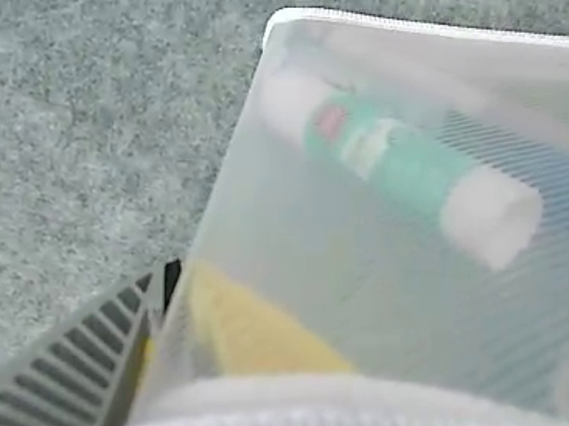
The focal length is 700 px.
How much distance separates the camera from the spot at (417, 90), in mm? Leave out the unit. 197
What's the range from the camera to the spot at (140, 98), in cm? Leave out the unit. 22.7
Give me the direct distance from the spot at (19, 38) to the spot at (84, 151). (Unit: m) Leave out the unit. 0.041
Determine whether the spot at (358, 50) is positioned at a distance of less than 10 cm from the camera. no
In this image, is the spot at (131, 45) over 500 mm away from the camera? no
